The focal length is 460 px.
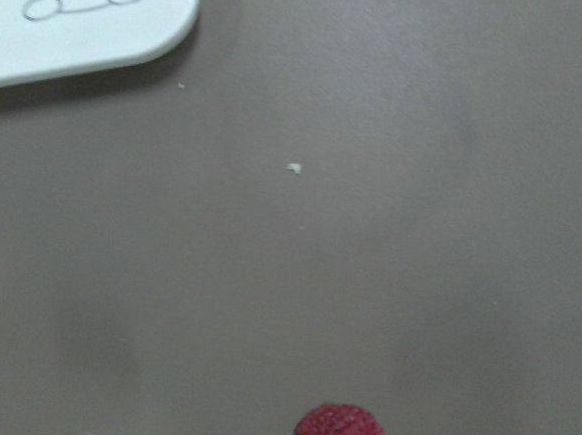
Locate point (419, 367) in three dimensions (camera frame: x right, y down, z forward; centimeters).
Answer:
(5.3, 6.2, 19.0)

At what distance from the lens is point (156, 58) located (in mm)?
222

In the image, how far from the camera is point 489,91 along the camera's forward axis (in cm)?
20.8

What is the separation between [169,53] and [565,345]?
21.7 centimetres

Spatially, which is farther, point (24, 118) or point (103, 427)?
point (24, 118)

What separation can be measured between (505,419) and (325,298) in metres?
0.09

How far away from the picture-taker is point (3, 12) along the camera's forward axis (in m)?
0.23

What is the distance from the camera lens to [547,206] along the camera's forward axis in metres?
0.20

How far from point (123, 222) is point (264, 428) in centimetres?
10.9

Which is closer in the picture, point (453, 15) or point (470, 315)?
point (470, 315)

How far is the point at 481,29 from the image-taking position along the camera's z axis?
0.698 feet

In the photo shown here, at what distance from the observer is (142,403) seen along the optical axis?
196 millimetres

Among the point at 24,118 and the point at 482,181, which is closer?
the point at 482,181

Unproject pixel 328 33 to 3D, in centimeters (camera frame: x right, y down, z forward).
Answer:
(1.7, -8.7, 21.8)

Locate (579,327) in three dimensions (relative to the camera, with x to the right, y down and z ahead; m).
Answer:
(0.118, 0.045, 0.188)

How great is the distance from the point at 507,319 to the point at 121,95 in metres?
0.20

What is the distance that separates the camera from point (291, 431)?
0.19 meters

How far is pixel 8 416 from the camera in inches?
7.87

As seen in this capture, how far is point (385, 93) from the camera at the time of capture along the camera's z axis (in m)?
0.21

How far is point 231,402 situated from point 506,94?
180mm

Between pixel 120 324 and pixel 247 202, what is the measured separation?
77 millimetres
